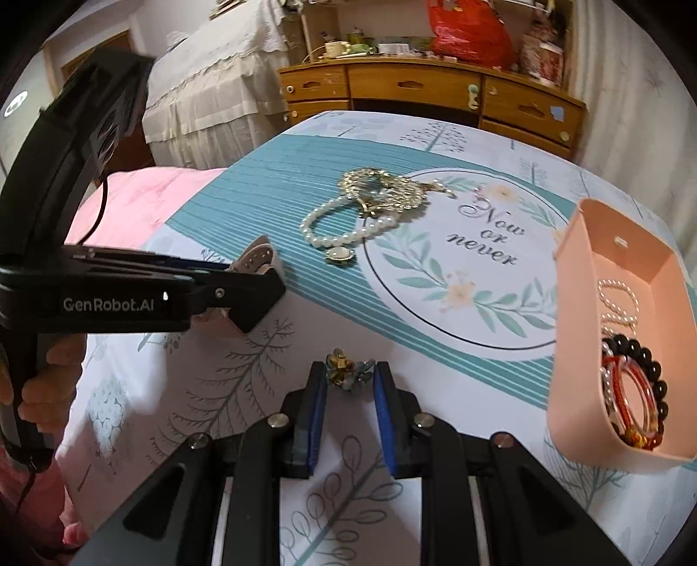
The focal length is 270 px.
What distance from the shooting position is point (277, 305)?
0.542 feet

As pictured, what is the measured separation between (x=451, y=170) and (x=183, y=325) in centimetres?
26.9

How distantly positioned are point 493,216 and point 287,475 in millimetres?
222

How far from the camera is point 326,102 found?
86.8 centimetres

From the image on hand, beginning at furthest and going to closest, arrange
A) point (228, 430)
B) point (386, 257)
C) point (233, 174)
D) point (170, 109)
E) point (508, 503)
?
point (170, 109)
point (233, 174)
point (386, 257)
point (228, 430)
point (508, 503)

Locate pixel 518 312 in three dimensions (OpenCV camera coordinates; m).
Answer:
(0.103, 0.008, 0.140)

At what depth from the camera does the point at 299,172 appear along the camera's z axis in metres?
0.263

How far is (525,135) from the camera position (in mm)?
603

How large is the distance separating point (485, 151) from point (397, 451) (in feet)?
1.107

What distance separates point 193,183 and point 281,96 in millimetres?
760

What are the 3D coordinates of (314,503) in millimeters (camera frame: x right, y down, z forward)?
(-17, 96, 97)

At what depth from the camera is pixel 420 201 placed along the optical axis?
0.200 meters

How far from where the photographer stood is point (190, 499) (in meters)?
0.040

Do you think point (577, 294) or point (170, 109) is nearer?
point (577, 294)

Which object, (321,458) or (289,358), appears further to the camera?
(289,358)

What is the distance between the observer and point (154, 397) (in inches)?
5.34

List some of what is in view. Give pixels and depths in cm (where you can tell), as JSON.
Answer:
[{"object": "small gold flower ornament", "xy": [346, 370], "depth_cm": 12.7}, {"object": "peach tray", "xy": [610, 243]}, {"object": "white-covered bed", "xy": [209, 78]}]

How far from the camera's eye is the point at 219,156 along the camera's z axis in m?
1.246
